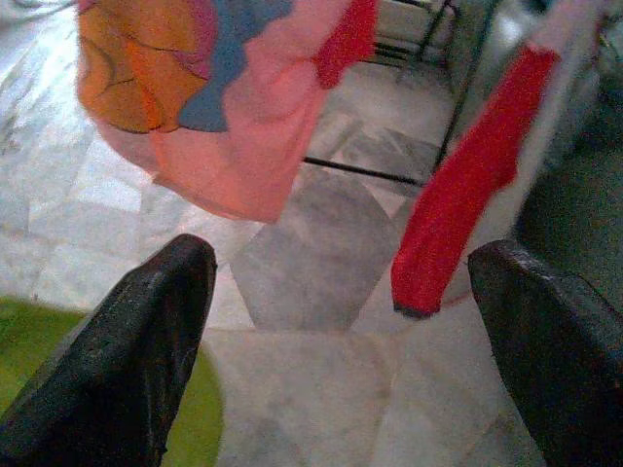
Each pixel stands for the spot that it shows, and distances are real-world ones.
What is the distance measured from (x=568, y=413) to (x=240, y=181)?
0.56 m

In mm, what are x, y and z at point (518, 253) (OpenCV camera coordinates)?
(46, 6, 87)

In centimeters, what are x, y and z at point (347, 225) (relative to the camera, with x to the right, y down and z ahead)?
(8.7, -0.9, 98.1)

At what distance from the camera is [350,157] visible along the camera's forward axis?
45.50 inches

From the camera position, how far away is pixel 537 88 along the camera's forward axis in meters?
0.36

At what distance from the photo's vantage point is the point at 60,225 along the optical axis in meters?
0.85

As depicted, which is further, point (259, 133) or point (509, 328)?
point (259, 133)

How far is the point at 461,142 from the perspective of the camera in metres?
0.43

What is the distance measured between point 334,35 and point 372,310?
1.780 ft

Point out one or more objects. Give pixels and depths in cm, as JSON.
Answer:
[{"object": "dark drying rack", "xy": [362, 172], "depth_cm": 110.8}]

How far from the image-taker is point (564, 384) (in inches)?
2.65

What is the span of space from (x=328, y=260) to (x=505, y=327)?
2.696 ft

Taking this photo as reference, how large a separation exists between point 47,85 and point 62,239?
58.1cm

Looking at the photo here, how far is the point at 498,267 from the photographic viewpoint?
0.09m

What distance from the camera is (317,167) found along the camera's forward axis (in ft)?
3.60

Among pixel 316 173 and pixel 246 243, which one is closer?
pixel 246 243

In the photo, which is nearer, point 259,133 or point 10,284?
point 259,133

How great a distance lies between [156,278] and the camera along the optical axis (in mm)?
74
